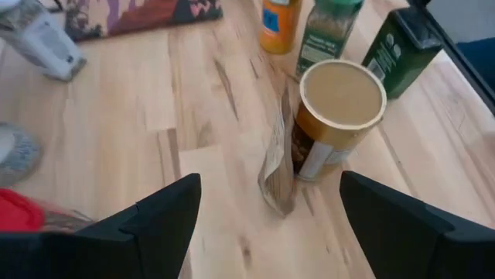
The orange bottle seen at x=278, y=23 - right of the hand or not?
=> Yes
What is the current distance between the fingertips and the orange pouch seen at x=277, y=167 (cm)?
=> Looks like 6.3 cm.
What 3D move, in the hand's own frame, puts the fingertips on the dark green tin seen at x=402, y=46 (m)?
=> Go 0.138 m to the right, 0.060 m up and 0.163 m forward.
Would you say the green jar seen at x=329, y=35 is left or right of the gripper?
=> Right for the green jar seen at x=329, y=35.
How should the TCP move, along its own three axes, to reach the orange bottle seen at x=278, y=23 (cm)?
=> Measured from the fingertips in the gripper's own frame, the orange bottle seen at x=278, y=23 lies 2.3 cm to the right, 8.5 cm up and 21.9 cm forward.
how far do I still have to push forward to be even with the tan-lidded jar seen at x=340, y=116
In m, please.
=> 0.060 m ahead.
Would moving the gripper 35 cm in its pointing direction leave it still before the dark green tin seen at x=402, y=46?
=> No
